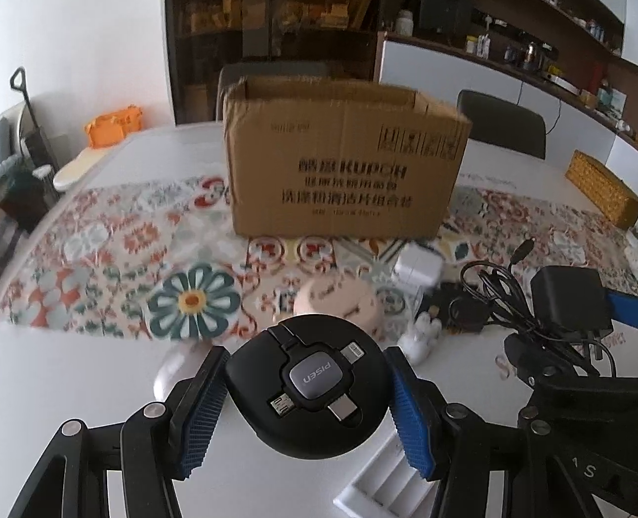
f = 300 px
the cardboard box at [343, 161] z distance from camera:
28 centimetres
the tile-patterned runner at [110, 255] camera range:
30 centimetres
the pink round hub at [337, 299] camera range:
23 centimetres
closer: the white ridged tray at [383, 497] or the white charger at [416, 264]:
The white ridged tray
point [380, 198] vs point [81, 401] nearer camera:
Point [81, 401]
